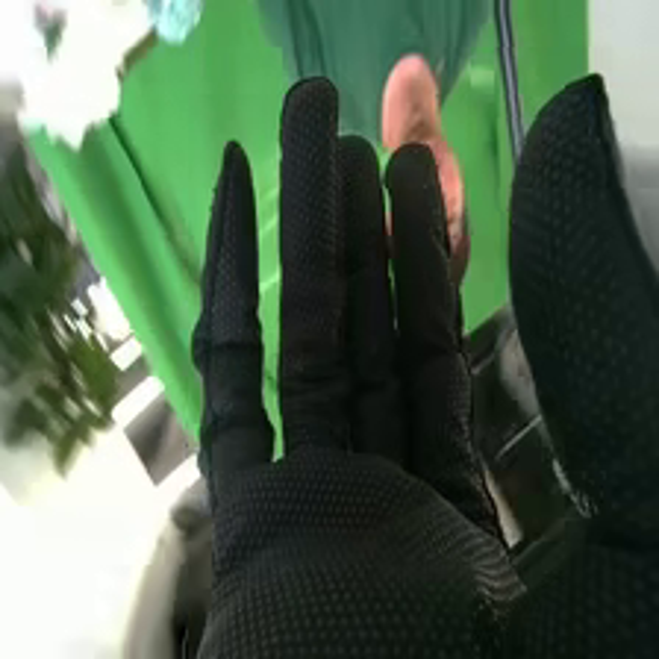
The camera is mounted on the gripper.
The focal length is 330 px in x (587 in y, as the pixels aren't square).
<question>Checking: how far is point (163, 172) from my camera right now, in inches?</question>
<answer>~41.7 inches</answer>
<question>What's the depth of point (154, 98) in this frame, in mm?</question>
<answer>~995 millimeters</answer>
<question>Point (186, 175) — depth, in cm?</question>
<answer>~107.9 centimeters</answer>
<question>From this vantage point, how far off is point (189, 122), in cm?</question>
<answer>~103.5 centimeters</answer>
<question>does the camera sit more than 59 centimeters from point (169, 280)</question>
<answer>Yes</answer>
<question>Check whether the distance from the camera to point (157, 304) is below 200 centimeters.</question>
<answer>Yes</answer>
